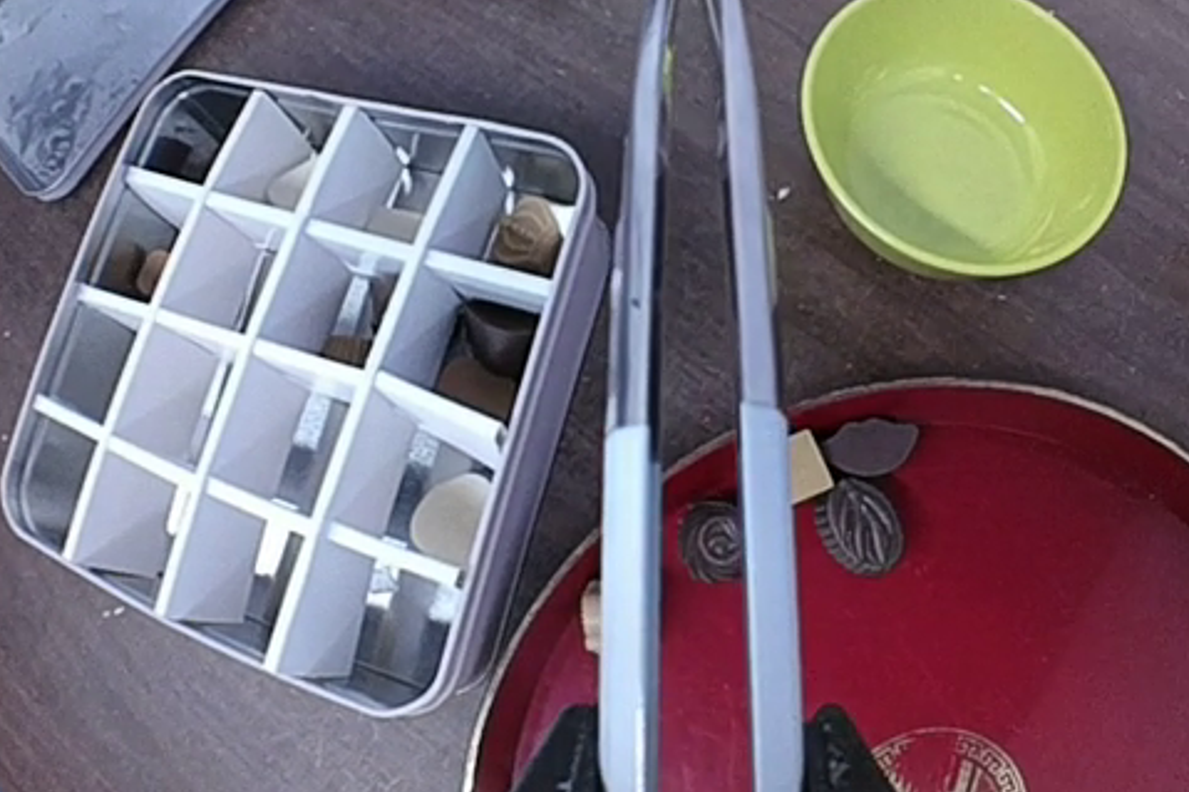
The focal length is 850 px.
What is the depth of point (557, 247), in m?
0.291
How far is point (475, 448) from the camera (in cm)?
24.8
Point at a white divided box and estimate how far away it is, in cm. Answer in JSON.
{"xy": [227, 468], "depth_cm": 23.2}
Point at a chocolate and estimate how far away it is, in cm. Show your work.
Pixel: (857, 520)
Edge pixels: (832, 557), (890, 499)
Size in pixels = sqrt((890 - 832)^2 + (557 - 499)^2) = 82 px
True size: about 2.6 cm
Depth = focal length * true size / size in pixels = 850 * 2.6 / 82 = 27.0 cm
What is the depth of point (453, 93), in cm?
32.8
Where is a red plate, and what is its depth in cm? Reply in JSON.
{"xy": [1078, 679], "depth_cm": 25.0}
